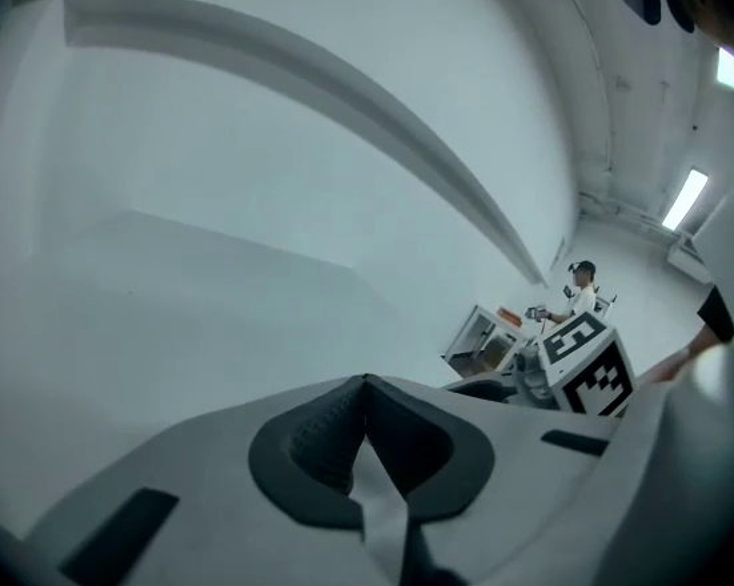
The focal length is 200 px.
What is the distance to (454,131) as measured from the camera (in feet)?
2.499

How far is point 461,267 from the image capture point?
1.566 metres

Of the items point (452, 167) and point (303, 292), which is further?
point (452, 167)

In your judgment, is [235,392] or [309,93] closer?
[235,392]

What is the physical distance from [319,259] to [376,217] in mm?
362

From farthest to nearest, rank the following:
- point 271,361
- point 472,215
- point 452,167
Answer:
1. point 472,215
2. point 452,167
3. point 271,361

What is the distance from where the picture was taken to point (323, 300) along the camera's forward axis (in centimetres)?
59.7

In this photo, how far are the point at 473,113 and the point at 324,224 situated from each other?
3.243 feet

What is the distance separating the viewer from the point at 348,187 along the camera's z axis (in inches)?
33.17

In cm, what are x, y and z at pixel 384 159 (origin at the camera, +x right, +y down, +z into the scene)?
(8.7, -63.9, 84.1)

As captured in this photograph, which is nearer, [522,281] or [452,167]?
[452,167]

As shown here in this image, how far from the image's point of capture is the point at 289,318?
17.37 inches

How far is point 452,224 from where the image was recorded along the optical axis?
1270 millimetres

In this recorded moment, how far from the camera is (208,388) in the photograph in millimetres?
216

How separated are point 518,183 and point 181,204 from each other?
2059 mm

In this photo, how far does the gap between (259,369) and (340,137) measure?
0.889 metres

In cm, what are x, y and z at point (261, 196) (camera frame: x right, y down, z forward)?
(-42.6, -38.7, 70.0)

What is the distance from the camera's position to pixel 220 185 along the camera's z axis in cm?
60.3

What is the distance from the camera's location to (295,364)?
335 mm

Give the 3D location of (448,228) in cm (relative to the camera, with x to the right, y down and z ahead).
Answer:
(55.4, -43.2, 127.2)

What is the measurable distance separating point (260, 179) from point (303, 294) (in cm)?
51.9

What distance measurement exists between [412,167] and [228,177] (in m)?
0.869

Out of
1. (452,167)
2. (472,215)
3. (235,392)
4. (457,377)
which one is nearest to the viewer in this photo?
(235,392)
